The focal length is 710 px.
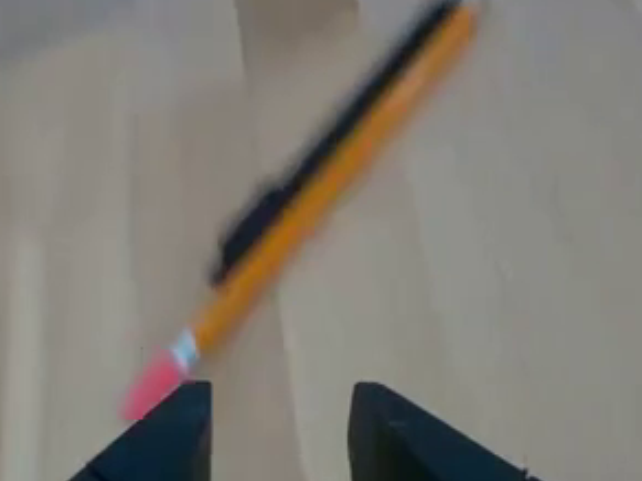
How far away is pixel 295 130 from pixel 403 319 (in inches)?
3.27

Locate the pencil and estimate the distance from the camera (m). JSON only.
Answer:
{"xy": [313, 216], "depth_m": 0.240}

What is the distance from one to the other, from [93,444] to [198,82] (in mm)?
145

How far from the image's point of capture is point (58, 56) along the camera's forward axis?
0.295 metres

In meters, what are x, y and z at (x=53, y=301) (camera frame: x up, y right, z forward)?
(-0.021, -0.092, 0.235)

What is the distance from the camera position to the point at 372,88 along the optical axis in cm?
26.3

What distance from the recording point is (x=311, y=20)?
28.8cm

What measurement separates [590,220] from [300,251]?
0.089 meters

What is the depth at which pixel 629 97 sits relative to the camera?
0.254m

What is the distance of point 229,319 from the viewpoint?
0.225 m

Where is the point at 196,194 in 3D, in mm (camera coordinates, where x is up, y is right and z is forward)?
(16, -45, 252)

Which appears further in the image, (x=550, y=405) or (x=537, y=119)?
(x=537, y=119)

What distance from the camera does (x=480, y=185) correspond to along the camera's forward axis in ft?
0.794

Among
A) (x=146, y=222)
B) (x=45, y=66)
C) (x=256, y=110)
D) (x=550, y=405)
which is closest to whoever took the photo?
(x=550, y=405)

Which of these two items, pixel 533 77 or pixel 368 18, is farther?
pixel 368 18

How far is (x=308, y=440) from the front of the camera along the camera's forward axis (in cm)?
20.4

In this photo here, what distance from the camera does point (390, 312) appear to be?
22.2cm

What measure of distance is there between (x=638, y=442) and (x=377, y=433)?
0.441ft
